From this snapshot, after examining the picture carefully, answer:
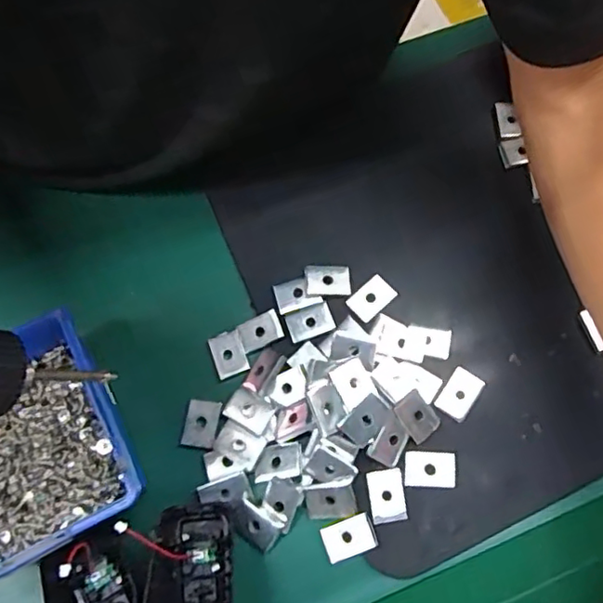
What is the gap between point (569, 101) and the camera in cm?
26.6

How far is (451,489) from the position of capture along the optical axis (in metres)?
0.331

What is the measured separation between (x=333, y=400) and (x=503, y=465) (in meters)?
0.107

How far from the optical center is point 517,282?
37.3 centimetres

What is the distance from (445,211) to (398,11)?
138 mm

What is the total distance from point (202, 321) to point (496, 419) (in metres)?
0.195

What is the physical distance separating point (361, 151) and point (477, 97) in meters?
0.094

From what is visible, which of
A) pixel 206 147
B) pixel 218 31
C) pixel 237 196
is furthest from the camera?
pixel 237 196

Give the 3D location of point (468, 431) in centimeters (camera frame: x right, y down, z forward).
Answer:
(10.0, 7.8, 34.0)

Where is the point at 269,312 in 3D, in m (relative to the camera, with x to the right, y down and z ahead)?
(-0.019, 0.007, 0.373)

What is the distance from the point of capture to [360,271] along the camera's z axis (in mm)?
377

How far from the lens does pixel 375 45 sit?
32.0 cm

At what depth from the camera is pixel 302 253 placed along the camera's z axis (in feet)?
1.268

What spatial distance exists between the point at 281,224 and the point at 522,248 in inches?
6.43

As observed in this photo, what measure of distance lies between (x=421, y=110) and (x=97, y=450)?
0.294 metres

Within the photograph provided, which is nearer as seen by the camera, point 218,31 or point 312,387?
point 218,31

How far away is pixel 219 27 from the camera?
10.04 inches

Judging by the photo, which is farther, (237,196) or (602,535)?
(237,196)

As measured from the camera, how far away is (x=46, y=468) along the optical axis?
0.347 m

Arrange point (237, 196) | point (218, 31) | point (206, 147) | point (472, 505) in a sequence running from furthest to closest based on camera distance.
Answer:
point (237, 196)
point (206, 147)
point (472, 505)
point (218, 31)

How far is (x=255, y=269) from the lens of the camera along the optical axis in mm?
392

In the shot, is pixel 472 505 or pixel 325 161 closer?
pixel 472 505

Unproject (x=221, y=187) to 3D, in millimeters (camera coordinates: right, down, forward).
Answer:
(-53, -77, 405)
